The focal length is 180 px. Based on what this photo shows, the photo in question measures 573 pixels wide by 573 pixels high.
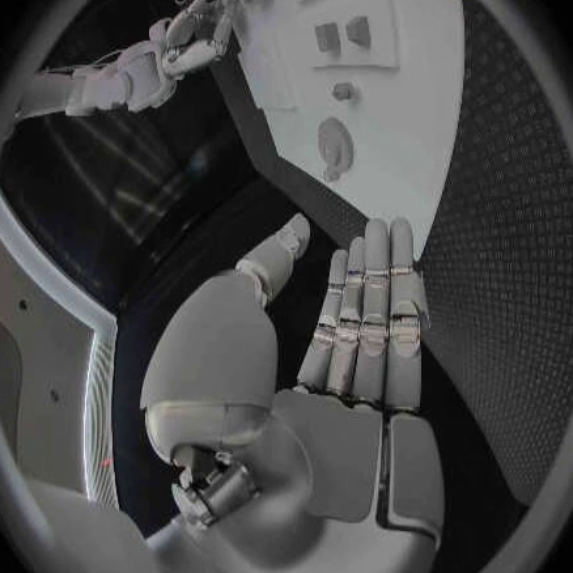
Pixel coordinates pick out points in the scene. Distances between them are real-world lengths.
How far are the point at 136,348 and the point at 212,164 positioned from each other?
1.426m

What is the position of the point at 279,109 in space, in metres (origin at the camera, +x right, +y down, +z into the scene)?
(-0.013, -0.249, 0.259)

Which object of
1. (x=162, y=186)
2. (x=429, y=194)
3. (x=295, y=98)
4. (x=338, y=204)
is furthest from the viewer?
(x=162, y=186)

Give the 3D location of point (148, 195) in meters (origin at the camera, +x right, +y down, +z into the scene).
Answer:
(-1.219, -0.647, 1.246)

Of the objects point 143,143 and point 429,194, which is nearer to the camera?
point 429,194

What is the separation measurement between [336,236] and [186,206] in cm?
164.4

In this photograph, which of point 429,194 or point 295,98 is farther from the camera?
point 295,98

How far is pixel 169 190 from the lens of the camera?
134.1 cm

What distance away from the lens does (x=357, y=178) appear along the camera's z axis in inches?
8.15

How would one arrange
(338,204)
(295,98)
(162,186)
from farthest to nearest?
(162,186), (338,204), (295,98)

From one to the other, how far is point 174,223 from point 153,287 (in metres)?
0.572

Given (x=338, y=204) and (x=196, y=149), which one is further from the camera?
(x=196, y=149)

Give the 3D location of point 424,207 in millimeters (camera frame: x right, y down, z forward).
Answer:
(133, -62, 138)

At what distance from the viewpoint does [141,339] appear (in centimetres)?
111.9

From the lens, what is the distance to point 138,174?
110.2cm

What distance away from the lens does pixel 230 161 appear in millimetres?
1529

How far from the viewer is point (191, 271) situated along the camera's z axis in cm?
132.1

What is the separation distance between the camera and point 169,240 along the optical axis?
1.542m

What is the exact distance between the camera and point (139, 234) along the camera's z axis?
1336 millimetres

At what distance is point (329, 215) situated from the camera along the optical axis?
350 millimetres

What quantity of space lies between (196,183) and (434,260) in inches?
71.05

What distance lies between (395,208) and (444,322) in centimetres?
13.7

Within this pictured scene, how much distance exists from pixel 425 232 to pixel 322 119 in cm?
16.7
